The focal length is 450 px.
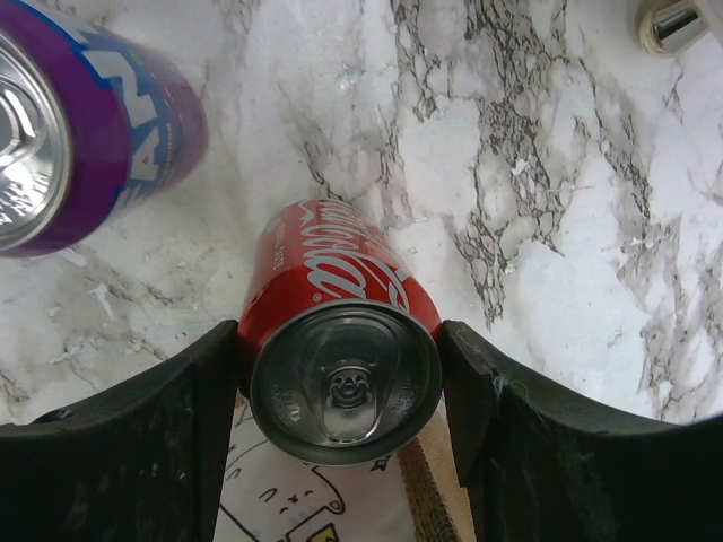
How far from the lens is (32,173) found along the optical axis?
9.8 cm

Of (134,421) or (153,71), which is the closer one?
(134,421)

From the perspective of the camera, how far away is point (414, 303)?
126 millimetres

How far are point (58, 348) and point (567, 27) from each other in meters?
0.301

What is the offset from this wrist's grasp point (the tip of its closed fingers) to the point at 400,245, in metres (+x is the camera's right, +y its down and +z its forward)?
(0.026, -0.033, 0.085)

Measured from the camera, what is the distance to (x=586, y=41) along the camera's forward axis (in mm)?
211

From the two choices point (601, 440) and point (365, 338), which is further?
point (365, 338)

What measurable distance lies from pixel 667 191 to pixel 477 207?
0.109 m

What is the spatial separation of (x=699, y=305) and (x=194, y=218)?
29.9cm

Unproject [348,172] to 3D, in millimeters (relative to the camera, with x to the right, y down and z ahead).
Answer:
(-7, -50, 219)

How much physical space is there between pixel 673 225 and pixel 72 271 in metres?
0.324

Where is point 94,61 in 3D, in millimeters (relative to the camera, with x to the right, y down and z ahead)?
(-65, -51, 105)

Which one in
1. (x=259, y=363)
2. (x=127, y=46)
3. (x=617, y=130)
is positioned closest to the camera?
(x=259, y=363)

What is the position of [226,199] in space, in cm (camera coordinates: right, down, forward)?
(-6.7, -3.6, 21.6)

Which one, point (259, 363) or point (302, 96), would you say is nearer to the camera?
point (259, 363)

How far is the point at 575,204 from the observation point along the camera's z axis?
0.239 metres

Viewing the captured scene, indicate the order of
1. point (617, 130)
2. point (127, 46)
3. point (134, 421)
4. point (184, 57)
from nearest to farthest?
point (134, 421), point (127, 46), point (184, 57), point (617, 130)

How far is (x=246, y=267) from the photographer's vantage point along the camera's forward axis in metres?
0.229

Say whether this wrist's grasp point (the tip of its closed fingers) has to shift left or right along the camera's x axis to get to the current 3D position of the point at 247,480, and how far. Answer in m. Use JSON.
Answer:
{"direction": "left", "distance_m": 0.037}

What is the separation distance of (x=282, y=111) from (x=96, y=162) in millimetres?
115

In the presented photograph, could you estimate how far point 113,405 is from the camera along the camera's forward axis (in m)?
0.078

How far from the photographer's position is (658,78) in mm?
221

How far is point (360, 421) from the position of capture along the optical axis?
12.3 centimetres

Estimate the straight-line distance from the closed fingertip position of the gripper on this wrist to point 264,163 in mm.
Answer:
103

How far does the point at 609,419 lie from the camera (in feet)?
0.220

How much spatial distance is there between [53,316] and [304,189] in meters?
0.144

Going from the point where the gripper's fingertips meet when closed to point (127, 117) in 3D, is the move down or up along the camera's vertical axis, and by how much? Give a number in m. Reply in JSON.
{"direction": "up", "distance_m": 0.058}
